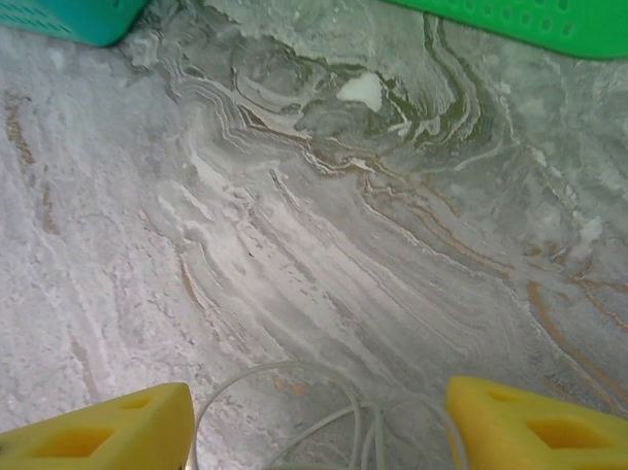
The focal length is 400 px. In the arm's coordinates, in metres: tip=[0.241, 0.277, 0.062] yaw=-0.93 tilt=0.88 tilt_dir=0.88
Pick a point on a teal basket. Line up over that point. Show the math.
Teal basket: pixel (96, 22)
Spot straight below the gripper: (356, 404)
Error right in the image ~ -0.126 m
Error up in the image ~ 0.194 m
Image right, in the arm's axes = (cos(yaw), sin(yaw)) = (cos(-0.93), sin(-0.93)) = (0.598, -0.802)
Image up, in the arm's axes = (-sin(yaw), cos(yaw)) = (0.802, 0.598)
Move = error right * image right + error up * image up = -0.126 * (0.598, -0.802) + 0.194 * (0.802, 0.598) = (0.080, 0.217) m
New position = tip + move = (0.241, 0.277) + (0.080, 0.217) = (0.321, 0.494) m
Distance to move = sqrt(0.080**2 + 0.217**2) = 0.231 m
Lined up before the move (within 0.02 m)? 0.231 >= 0.02, so no
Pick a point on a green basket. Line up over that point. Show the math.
Green basket: pixel (576, 27)
Spot straight below the gripper: (356, 404)
Error right in the image ~ 0.087 m
Error up in the image ~ 0.117 m
Image right, in the arm's axes = (cos(yaw), sin(yaw)) = (cos(-0.93), sin(-0.93)) = (0.598, -0.802)
Image up, in the arm's axes = (-sin(yaw), cos(yaw)) = (0.802, 0.598)
Move = error right * image right + error up * image up = 0.087 * (0.598, -0.802) + 0.117 * (0.802, 0.598) = (0.146, 0.000) m
New position = tip + move = (0.241, 0.277) + (0.146, 0.000) = (0.387, 0.277) m
Distance to move = sqrt(0.146**2 + 0.000**2) = 0.146 m
Lined up before the move (within 0.02 m)? 0.146 >= 0.02, so no
